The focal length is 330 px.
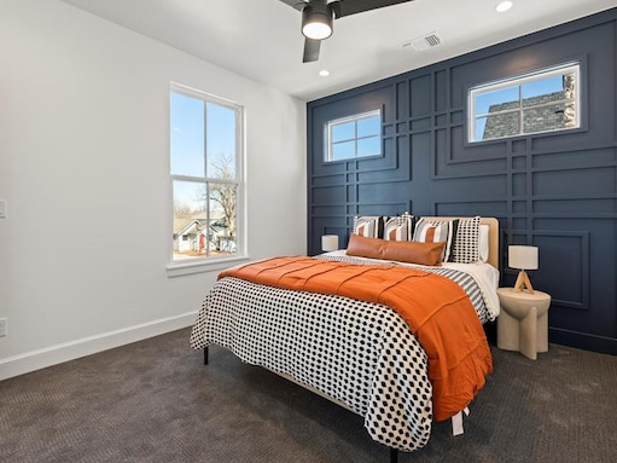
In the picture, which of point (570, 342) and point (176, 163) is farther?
point (176, 163)

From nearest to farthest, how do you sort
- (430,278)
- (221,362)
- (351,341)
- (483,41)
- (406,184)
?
(351,341) → (430,278) → (221,362) → (483,41) → (406,184)

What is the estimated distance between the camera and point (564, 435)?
168 centimetres

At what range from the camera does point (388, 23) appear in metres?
2.85

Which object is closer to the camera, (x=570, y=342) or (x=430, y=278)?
(x=430, y=278)

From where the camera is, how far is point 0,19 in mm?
2373

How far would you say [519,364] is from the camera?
2510 millimetres

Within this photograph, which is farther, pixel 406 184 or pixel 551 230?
pixel 406 184

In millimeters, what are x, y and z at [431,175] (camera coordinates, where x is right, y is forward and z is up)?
(1372, 3653, 621)

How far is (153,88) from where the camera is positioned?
3.22 m

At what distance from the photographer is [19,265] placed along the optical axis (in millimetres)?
2514

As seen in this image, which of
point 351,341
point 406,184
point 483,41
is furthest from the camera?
point 406,184

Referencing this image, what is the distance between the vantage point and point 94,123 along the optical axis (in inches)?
112

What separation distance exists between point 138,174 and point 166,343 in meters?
1.57

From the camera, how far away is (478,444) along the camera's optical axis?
1.64 metres

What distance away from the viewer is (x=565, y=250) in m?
2.87

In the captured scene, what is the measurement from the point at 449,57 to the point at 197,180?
3.00 m

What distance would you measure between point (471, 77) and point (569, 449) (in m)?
3.18

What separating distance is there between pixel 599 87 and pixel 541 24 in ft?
2.42

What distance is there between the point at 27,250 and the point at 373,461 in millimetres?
2750

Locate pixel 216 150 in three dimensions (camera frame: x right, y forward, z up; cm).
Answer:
(-106, 386, 94)

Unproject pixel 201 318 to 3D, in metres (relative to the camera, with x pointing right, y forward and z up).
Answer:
(-0.79, 2.51, -0.64)

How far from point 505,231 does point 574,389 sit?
1.48 m
